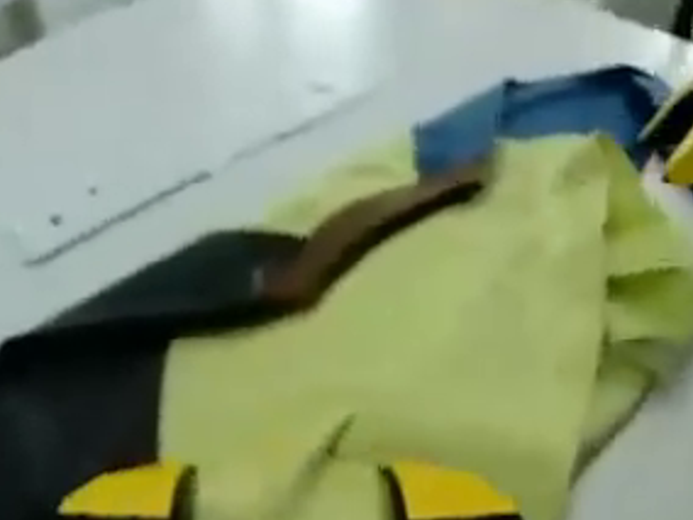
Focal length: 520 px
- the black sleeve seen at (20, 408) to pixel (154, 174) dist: 19.0 centimeters
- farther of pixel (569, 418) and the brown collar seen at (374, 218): the brown collar seen at (374, 218)
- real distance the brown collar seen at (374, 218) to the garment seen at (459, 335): 7.6 centimeters
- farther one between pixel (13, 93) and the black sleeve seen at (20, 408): pixel (13, 93)
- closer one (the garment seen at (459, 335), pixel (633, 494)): pixel (633, 494)
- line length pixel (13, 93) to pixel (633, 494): 65.6 centimeters
